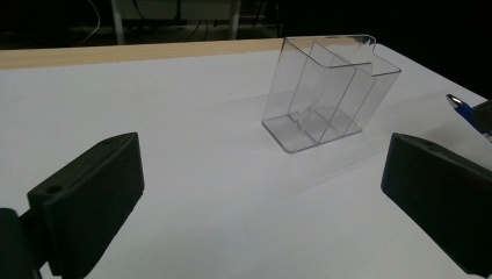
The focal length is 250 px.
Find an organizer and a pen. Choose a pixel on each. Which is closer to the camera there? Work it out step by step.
Organizer: pixel (333, 79), depth ~ 21.5 cm
Pen: pixel (460, 106), depth ~ 27.7 cm
Comparison: 21.5 < 27.7
Closer to the camera: organizer
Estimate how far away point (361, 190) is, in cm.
24.9
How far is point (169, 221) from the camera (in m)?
0.191
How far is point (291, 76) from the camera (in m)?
0.238
